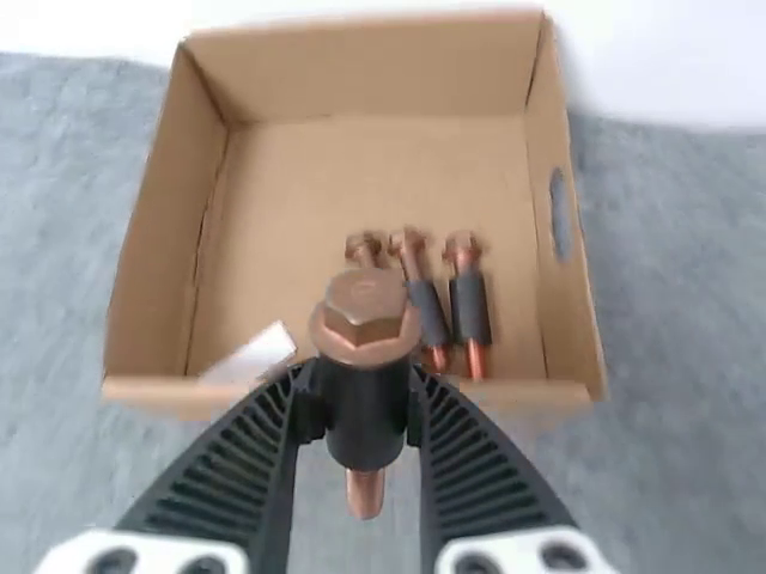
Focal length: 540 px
> Range to the bolt @ (x=365, y=299)?
About 0.11 m
> For a 0.031 m opening, is the bolt @ (x=365, y=299) narrow enough? (Y/N)
Y
